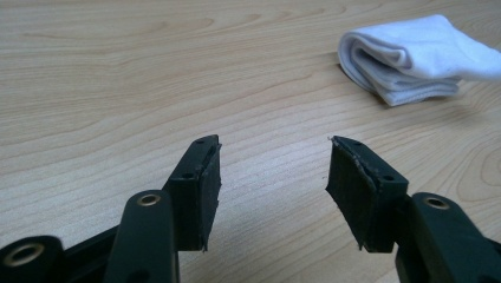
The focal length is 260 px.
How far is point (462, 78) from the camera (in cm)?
18.8
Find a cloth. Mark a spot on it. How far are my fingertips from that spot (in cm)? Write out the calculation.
Where the fingertips would meet: pixel (272, 158), depth ≈ 11.4 cm
Cloth: pixel (408, 59), depth ≈ 16.9 cm
Ahead = object depth - fingertip depth = 16.9 - 11.4 = 5.5 cm
Right of the fingertips ≈ 9.5 cm
Down from the fingertips ≈ -6.2 cm
Total distance = √(ahead² + right² + down²) = √(5.5² + 9.5² + (-6.2)²) = 12.6 cm
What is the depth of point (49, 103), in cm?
15.0
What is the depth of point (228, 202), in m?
0.133
